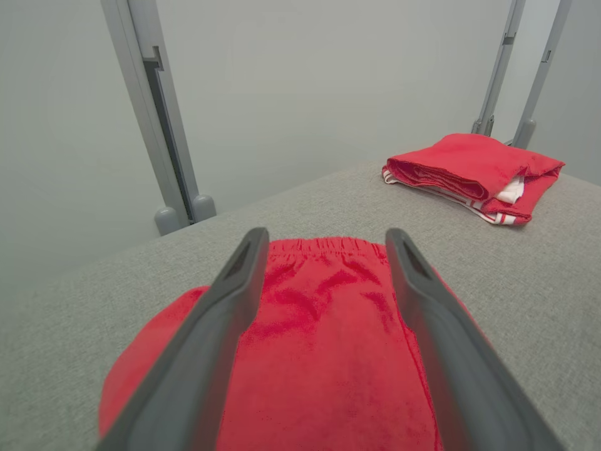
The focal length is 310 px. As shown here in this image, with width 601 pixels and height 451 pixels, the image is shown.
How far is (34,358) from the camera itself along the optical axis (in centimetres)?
20.7

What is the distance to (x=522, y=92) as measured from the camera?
3.397 feet

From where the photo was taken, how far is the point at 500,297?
0.218 meters

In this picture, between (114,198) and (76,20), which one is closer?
(76,20)

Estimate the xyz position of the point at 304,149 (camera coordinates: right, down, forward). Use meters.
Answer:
(0.011, -0.175, 0.702)

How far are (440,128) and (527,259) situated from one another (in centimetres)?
82.9

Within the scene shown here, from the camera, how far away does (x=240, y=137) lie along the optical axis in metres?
0.605

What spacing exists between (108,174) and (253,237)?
1.681ft

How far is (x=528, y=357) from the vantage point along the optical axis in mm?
180

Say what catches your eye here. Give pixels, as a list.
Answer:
- garment (318,338)

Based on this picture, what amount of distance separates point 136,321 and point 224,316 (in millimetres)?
186

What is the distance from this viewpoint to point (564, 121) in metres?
0.947

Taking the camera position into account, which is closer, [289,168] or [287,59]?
[287,59]

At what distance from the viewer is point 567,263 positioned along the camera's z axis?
0.249 m

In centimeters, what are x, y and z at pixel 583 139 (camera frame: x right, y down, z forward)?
(95.6, -29.0, 90.4)

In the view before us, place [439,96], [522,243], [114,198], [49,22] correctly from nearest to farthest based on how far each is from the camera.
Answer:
[522,243]
[49,22]
[114,198]
[439,96]

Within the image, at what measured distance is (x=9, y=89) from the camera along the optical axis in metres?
0.401

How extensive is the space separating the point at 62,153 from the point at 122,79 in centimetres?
13.7
